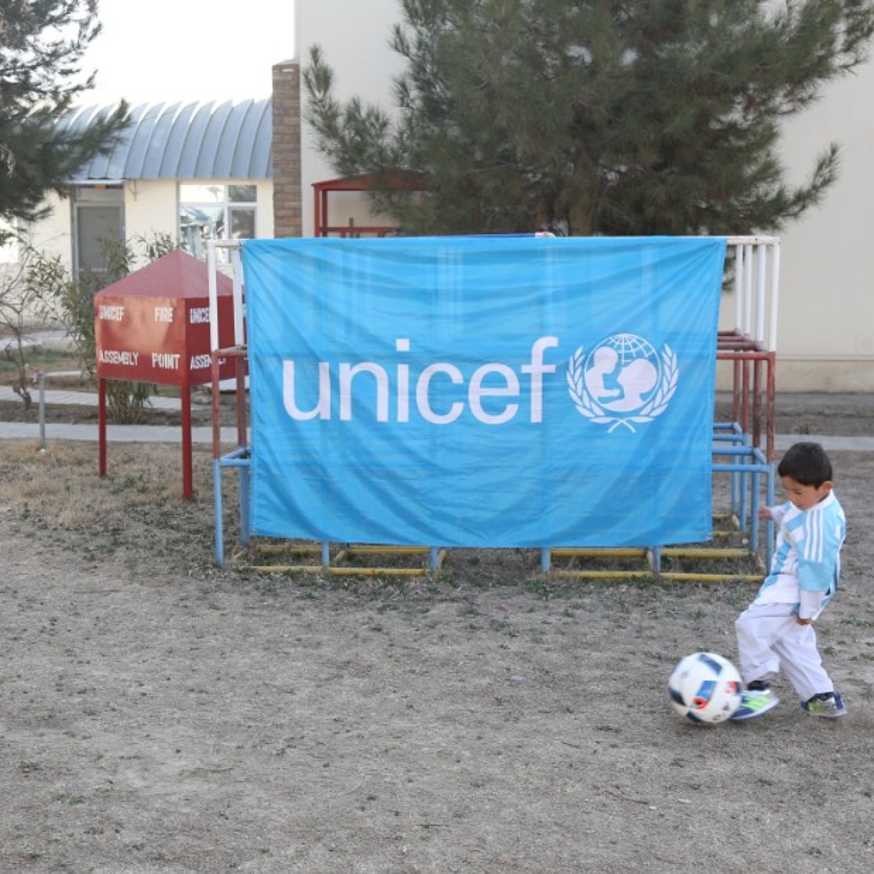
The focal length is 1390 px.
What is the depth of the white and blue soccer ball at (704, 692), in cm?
518.4
